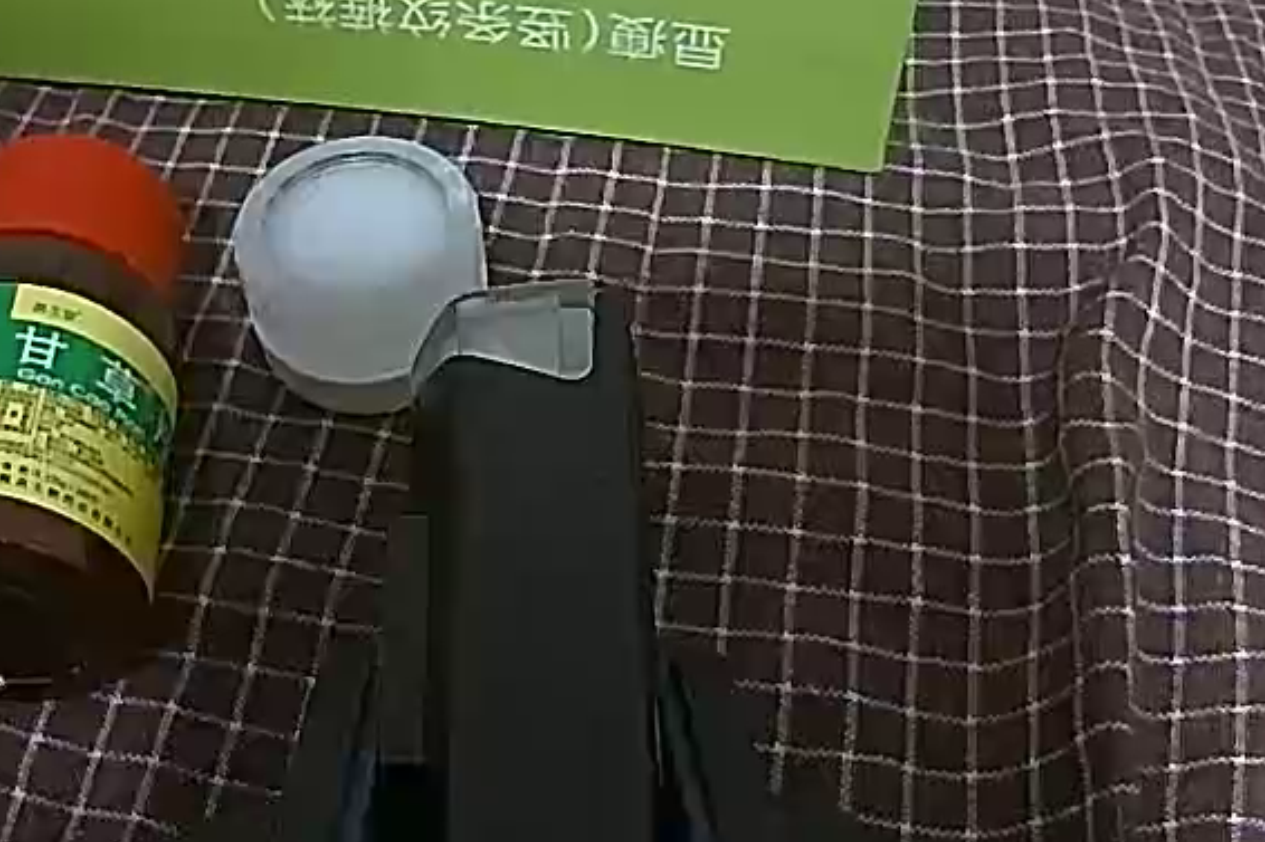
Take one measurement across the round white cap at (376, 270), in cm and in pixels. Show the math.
Physical span ≈ 2.6 cm
Opposite edges: (246, 303), (484, 244)
Apparent span = √((484 − 246)² + (303 − 244)²) = 245 px
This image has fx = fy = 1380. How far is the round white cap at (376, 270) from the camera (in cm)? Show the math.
Distance from the camera = focal length × physical span ÷ apparent span = 1380 × 2.6 ÷ 245 = 14.6 cm
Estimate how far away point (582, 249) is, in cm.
16.6
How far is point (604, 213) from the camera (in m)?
0.17
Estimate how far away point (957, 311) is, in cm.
15.7
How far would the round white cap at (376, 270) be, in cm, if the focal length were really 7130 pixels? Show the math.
Distance from the camera = focal length × physical span ÷ apparent span = 7130 × 2.6 ÷ 245 = 75.7 cm
